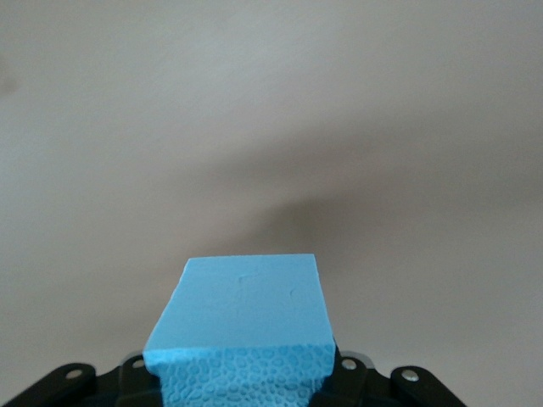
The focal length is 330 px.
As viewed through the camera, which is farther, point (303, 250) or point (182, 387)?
point (303, 250)

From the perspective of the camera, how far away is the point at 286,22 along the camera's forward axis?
0.882 feet

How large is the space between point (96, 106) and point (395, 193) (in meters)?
0.288

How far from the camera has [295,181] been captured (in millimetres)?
314

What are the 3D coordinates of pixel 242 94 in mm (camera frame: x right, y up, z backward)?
(-28, 99, -287)

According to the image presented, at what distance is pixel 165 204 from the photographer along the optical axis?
0.321 metres

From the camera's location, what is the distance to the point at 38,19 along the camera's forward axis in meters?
0.267

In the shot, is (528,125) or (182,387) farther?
(528,125)

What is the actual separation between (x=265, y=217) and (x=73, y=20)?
0.766 ft

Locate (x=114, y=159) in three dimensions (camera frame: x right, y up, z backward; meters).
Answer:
(-0.149, 0.044, -0.305)

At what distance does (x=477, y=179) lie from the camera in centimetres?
31.4

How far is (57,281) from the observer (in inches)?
13.73

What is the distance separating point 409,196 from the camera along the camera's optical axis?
319mm

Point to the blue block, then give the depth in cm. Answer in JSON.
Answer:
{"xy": [242, 318], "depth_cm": 11.6}

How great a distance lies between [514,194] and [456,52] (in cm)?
15.0

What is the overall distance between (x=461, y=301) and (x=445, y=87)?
22.8 cm

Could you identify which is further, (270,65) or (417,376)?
(270,65)

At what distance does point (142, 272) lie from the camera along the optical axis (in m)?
0.345
